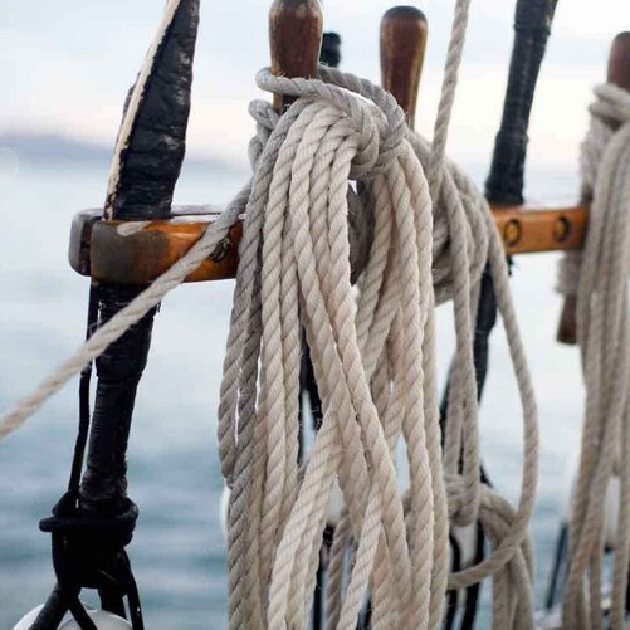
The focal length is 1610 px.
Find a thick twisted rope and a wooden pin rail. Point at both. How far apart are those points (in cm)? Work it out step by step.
Thick twisted rope: at (618, 248), depth ≈ 186.7 cm
Wooden pin rail: at (186, 225), depth ≈ 145.3 cm
Gap in the image plane ≈ 47.9 cm
Depth gap = 186.7 − 145.3 = 41.4 cm
Straight-line distance = √(gap in the image plane² + depth gap²) = √(47.9² + 41.4²) = 63.3 cm
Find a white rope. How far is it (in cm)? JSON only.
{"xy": [359, 371], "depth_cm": 142.5}
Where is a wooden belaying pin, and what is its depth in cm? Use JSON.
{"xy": [628, 79], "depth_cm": 194.1}
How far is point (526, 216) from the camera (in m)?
1.812
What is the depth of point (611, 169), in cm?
188.8
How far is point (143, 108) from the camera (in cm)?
143.4
